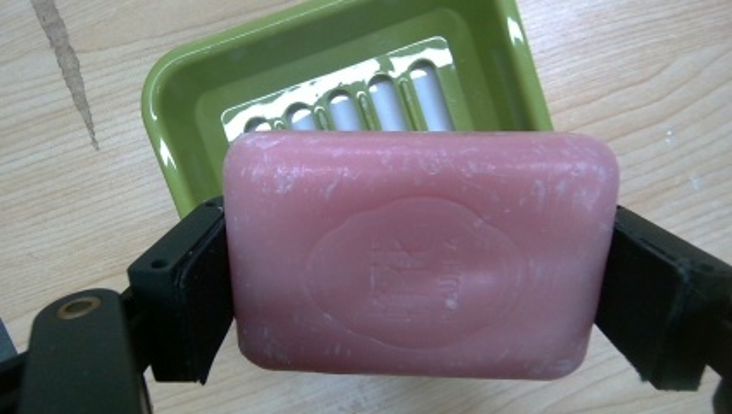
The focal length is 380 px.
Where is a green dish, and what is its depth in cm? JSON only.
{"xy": [227, 85], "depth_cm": 14.1}
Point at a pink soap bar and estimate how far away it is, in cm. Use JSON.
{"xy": [420, 240], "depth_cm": 6.3}
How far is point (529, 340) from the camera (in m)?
0.068
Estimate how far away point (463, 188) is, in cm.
6.0
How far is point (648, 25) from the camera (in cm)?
15.3
